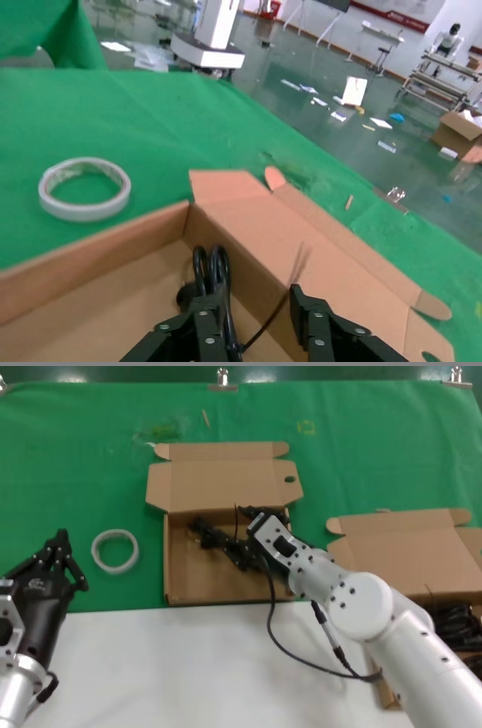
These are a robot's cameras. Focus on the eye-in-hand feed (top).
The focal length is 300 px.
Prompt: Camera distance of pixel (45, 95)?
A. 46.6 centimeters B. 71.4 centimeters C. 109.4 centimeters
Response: A

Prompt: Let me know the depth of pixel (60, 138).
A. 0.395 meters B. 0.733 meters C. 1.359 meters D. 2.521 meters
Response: A

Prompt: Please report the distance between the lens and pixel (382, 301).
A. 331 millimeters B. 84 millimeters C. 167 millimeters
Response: A

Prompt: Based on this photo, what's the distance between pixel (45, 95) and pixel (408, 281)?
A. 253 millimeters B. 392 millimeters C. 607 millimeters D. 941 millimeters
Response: C

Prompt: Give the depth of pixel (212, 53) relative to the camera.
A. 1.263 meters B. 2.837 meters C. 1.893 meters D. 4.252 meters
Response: B

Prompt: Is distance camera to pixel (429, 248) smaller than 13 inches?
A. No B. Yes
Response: A

